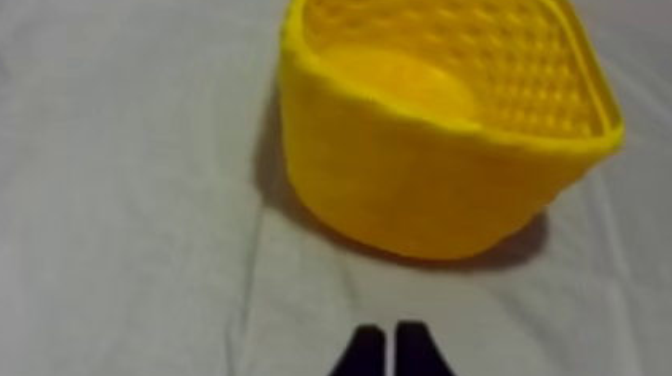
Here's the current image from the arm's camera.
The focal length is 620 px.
distance from camera to the basket at (428, 116)?
a) 14.0 centimeters b) 23.7 centimeters
Answer: b) 23.7 centimeters
Judging from the image, how far is the basket at (428, 116) from the spot at pixel (189, 345)?
a) 14.2 centimeters b) 26.2 centimeters
Answer: a) 14.2 centimeters
What depth does the camera see the spot at pixel (534, 124) at?
a) 73.3 centimeters b) 18.1 centimeters c) 9.0 centimeters d) 36.4 centimeters
Answer: d) 36.4 centimeters
For the log: distance between the spot at pixel (534, 124) and the spot at pixel (451, 53)?
a) 18.1 centimeters b) 9.7 centimeters c) 62.3 centimeters d) 33.6 centimeters
Answer: b) 9.7 centimeters
For this photo, is the spot at pixel (143, 191) or the spot at pixel (451, 53) closer to the camera?
a) the spot at pixel (143, 191) b) the spot at pixel (451, 53)
Answer: a) the spot at pixel (143, 191)
